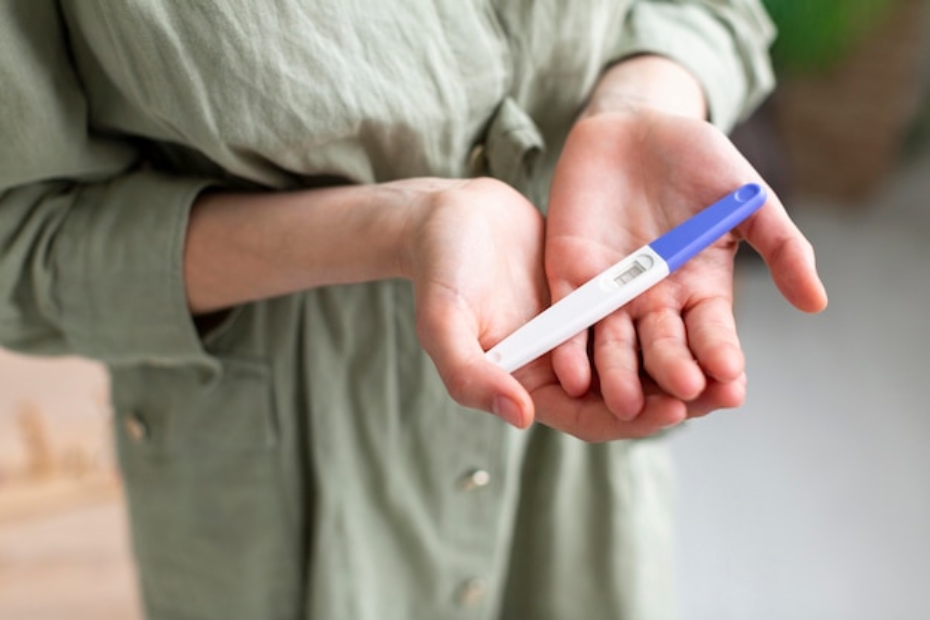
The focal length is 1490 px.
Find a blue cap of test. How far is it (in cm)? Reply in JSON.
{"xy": [707, 225], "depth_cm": 64.1}
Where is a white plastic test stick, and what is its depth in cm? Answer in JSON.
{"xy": [626, 281], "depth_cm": 63.4}
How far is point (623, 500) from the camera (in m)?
0.798
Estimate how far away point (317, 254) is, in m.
0.655
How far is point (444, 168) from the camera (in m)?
0.699
